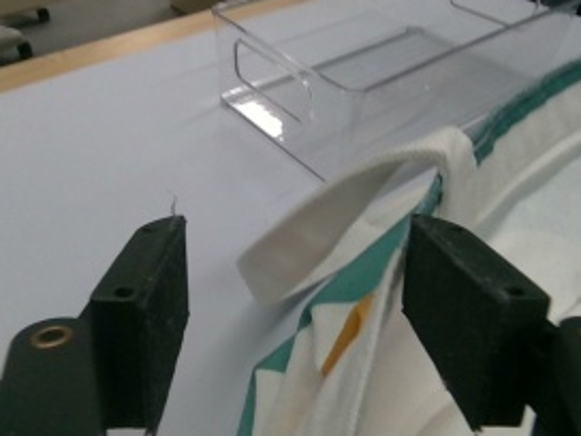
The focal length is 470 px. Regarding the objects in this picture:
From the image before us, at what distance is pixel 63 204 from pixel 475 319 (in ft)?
0.935

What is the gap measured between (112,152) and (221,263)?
0.139 m

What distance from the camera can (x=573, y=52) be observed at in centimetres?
47.9

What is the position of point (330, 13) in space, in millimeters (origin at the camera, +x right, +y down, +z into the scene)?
(44, -233, 538)

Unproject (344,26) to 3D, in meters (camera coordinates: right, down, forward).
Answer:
(0.058, -0.208, 0.513)

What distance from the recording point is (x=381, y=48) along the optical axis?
478 mm

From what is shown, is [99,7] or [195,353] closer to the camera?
[195,353]

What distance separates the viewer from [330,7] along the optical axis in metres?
0.552

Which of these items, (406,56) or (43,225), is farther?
(406,56)

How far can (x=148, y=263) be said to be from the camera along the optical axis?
0.079 m

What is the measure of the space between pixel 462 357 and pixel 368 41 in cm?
45.4

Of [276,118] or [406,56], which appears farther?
[406,56]

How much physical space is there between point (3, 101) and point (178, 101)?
0.505ft

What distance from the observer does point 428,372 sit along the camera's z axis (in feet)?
0.684

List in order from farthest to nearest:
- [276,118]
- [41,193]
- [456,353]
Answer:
1. [276,118]
2. [41,193]
3. [456,353]

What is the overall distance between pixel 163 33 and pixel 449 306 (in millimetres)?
531

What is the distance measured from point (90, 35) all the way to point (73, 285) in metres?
1.838

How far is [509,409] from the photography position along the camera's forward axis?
79 millimetres

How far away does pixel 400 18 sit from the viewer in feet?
1.738

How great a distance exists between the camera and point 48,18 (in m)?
1.867

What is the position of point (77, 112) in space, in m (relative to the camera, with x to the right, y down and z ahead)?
(-0.179, -0.089, 0.375)

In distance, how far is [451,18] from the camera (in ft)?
1.739

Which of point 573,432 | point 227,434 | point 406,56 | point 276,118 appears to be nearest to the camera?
point 573,432
